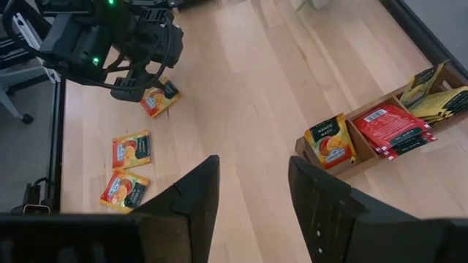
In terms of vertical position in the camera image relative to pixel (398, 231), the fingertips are further up.
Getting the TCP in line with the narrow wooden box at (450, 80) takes 30.5 centimeters right and 0.2 centimeters up.
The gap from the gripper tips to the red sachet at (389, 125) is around 30.3 centimeters.
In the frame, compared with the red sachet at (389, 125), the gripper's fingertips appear lower.
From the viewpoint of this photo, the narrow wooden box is 34.3 centimeters away.
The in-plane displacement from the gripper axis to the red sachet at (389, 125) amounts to 20.6 centimeters right and 5.4 centimeters down.
